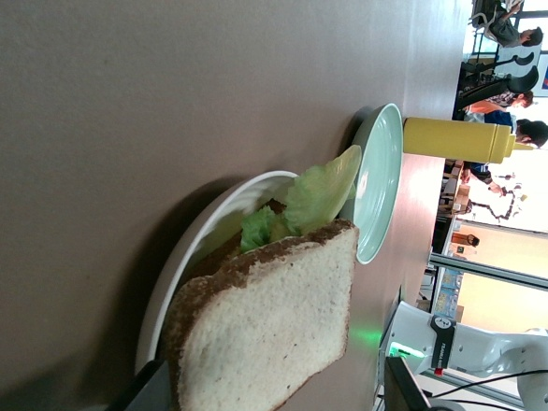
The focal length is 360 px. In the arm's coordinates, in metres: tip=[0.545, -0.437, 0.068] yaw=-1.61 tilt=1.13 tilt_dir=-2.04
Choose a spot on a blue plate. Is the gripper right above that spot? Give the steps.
Blue plate: pixel (362, 207)
Where the gripper would land: (222, 341)
Offset right in the picture ≈ 0.329 m
Offset up in the picture ≈ -0.067 m, after correcting for the viewing angle (in raw pixels, the point is above the landing spot)
Picture right, in the arm's axes = (cos(yaw), sin(yaw)) = (cos(-1.61), sin(-1.61)) = (-0.039, -0.999)
Picture up, in the arm's axes = (-sin(yaw), cos(yaw)) = (0.999, -0.039)
Move = offset right × picture right + offset up × picture up = 0.329 × (-0.039, -0.999) + (-0.067) × (0.999, -0.039) = (-0.080, -0.326) m
Target = tip + move = (0.545, -0.437) + (-0.080, -0.326) = (0.465, -0.763) m
Distance to move = √((-0.080)² + (-0.326)²) = 0.336 m
Lined up (within 0.02 m)? 0.336 ≥ 0.02, so no
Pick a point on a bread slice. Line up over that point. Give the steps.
Bread slice: pixel (250, 329)
Where the gripper would land: (222, 341)
Offset right in the picture ≈ 0.017 m
Offset up in the picture ≈ -0.004 m
Picture right, in the arm's axes = (cos(yaw), sin(yaw)) = (cos(-1.61), sin(-1.61)) = (-0.039, -0.999)
Picture up, in the arm's axes = (-sin(yaw), cos(yaw)) = (0.999, -0.039)
Move = offset right × picture right + offset up × picture up = 0.017 × (-0.039, -0.999) + (-0.004) × (0.999, -0.039) = (-0.005, -0.017) m
Target = tip + move = (0.545, -0.437) + (-0.005, -0.017) = (0.540, -0.454) m
Distance to move = √((-0.005)² + (-0.017)²) = 0.018 m
Already lined up (within 0.02 m)? 0.018 < 0.02, so yes
